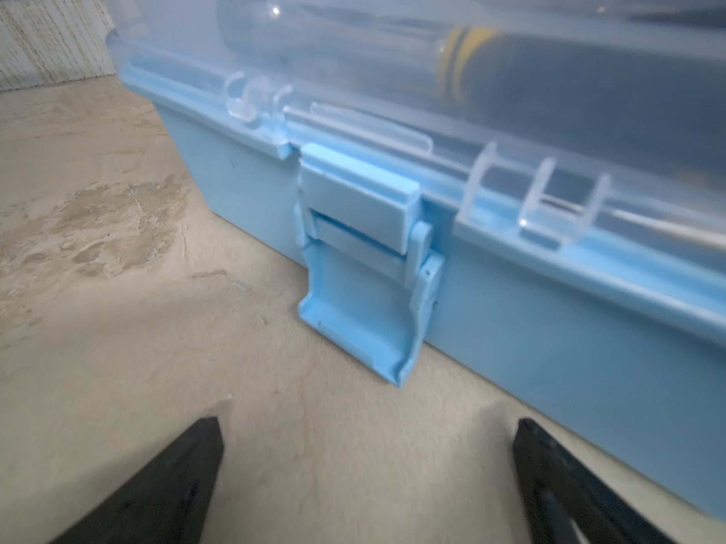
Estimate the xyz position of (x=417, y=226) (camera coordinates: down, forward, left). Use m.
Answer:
(-0.010, 0.071, -0.013)

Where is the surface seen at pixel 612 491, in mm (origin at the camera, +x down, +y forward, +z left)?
(43, 65, -53)

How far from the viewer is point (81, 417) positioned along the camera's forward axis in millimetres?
110

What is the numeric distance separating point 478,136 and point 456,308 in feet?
0.15

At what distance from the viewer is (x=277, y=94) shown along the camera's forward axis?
0.09 meters

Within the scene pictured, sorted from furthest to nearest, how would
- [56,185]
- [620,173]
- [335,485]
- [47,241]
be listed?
[56,185] > [47,241] > [335,485] > [620,173]

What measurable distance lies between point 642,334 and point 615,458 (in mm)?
59

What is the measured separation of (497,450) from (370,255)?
7.2cm

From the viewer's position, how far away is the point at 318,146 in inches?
3.05

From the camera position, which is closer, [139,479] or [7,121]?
[139,479]

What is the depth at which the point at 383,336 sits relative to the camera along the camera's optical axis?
4.24 inches

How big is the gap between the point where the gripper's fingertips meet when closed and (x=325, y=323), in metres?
0.04

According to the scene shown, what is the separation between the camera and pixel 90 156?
0.22 metres

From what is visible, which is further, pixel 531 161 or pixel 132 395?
pixel 132 395

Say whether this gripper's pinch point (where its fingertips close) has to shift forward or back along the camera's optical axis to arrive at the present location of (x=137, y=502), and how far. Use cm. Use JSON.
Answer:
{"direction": "back", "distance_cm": 3.0}

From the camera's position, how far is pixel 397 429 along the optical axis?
103mm

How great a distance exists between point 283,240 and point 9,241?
16.2 centimetres

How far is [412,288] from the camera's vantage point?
81 millimetres

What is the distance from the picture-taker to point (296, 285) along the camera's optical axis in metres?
0.14

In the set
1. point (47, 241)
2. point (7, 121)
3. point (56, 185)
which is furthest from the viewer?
point (7, 121)

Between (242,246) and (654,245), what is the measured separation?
15.5 cm

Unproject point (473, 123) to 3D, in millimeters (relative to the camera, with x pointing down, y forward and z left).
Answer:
(-30, 64, -24)

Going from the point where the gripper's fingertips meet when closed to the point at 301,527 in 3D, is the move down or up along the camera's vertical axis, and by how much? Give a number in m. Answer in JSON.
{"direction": "down", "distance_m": 0.020}

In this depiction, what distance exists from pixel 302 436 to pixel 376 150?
0.09 meters

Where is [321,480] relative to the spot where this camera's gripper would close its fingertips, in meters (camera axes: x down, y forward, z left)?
(0.012, 0.000, 0.012)

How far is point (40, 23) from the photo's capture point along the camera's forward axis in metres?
0.32

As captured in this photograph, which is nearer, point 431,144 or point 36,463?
point 431,144
